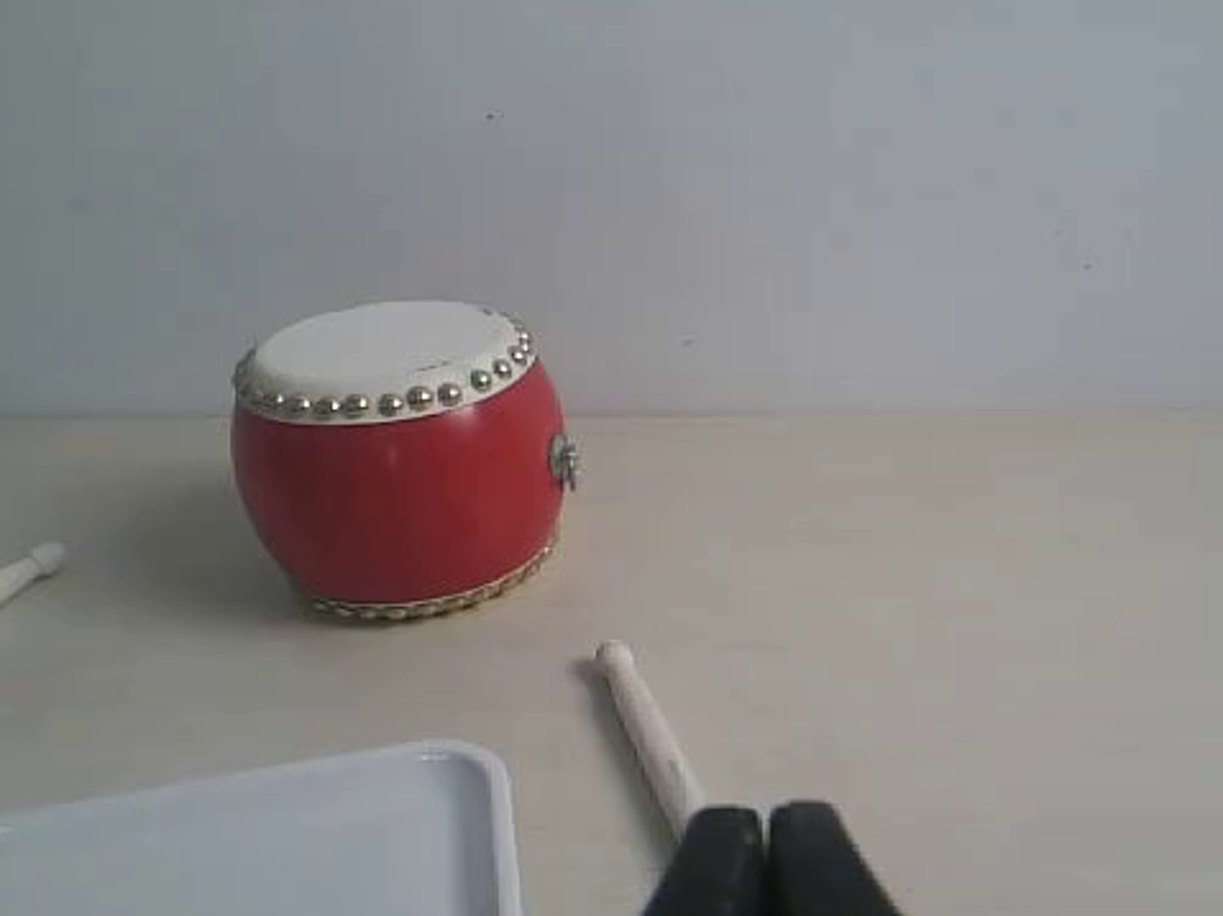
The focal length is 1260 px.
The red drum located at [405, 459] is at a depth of 0.497 m.
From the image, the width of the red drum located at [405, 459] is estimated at 0.134 m.
